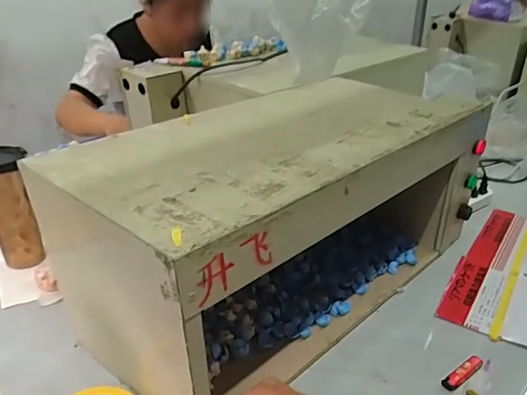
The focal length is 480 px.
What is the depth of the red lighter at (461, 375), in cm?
68.5
